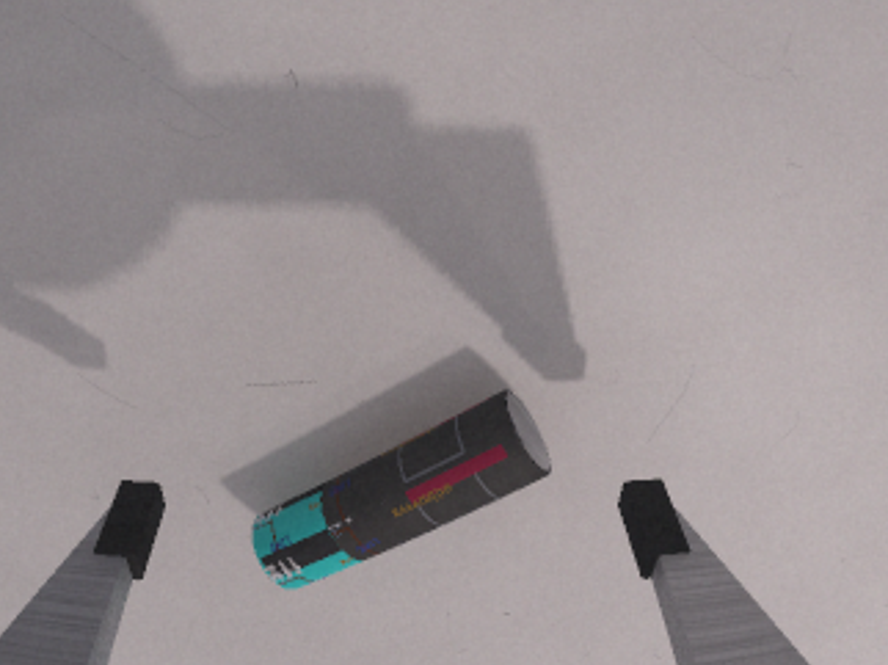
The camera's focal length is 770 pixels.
**Question:** how far sideways is the battery from the tool tip
Report lengths in mm. Reply in plain English.
**Answer:** Roughly 3 millimetres right.

**Question:** Should you shift left or right to be lined up with the spot at pixel (660, 464)? Reply in plain English.
**Answer:** Confirmed: right.

**Question:** Along the approach direction, how far is the battery past the fingertips, in mm? Reply in plain English.
**Answer:** 10 millimetres or so.

